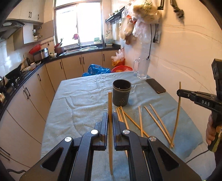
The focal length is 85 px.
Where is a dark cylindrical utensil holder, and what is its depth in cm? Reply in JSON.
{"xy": [121, 93], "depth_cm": 34.2}
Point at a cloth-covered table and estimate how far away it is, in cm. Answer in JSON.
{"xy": [83, 97], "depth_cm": 44.5}
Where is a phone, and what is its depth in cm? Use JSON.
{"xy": [155, 85], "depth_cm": 51.8}
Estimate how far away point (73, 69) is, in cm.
142.6
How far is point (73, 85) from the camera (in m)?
0.545
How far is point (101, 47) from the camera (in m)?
1.496
